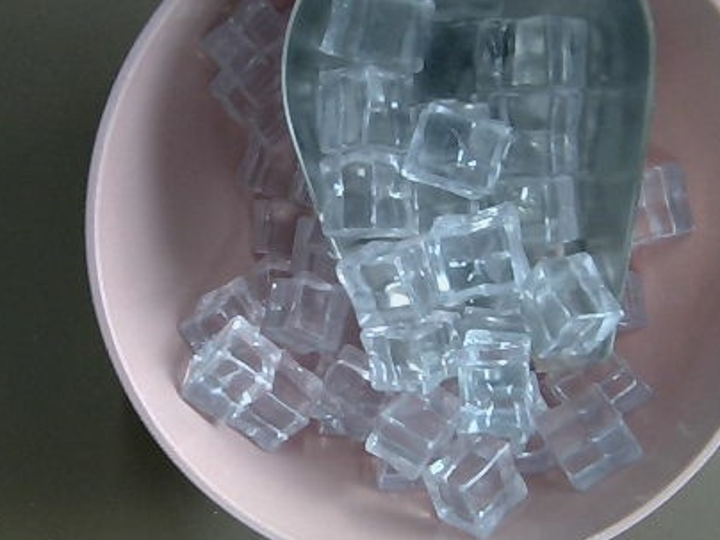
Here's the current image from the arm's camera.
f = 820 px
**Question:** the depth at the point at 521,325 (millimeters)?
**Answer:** 246 mm

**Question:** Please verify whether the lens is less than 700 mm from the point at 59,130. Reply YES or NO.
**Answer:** YES

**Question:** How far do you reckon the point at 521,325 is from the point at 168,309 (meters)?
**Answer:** 0.114 m

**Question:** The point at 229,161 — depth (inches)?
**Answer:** 11.8 in

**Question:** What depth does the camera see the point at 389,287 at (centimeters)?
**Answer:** 24.7 cm

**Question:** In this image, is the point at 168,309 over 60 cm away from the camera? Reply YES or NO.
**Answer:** NO

